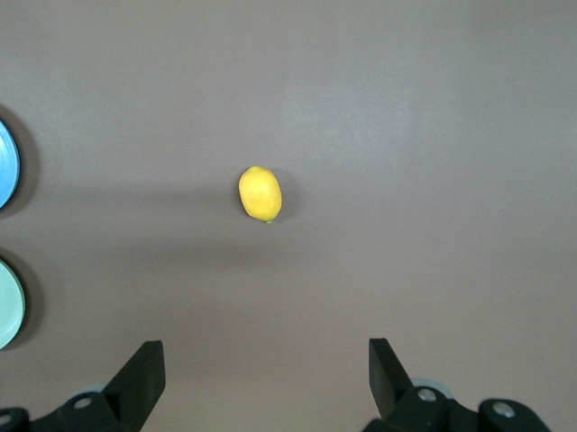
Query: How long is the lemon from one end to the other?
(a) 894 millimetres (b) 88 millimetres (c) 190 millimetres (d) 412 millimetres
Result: (b) 88 millimetres
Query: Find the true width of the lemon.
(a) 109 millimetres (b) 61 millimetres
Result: (b) 61 millimetres
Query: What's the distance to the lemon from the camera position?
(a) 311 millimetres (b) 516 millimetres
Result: (b) 516 millimetres
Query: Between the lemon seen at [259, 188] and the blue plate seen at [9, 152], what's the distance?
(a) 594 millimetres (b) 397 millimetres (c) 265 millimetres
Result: (b) 397 millimetres
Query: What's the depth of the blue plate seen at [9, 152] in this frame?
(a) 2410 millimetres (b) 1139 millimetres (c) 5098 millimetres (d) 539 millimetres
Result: (d) 539 millimetres
